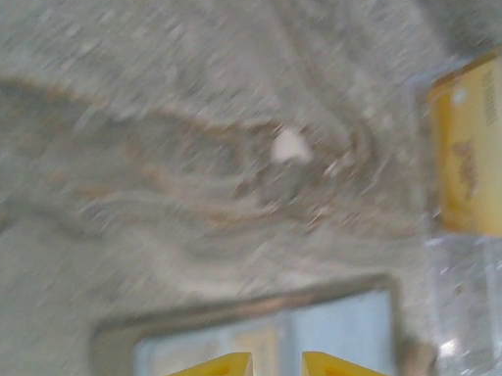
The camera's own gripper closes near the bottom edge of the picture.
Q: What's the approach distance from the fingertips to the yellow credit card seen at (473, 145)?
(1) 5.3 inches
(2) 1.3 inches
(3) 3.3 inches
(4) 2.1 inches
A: 1
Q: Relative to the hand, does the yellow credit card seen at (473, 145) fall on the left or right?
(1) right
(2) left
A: 1
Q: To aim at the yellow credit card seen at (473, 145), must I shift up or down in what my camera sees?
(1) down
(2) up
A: 2
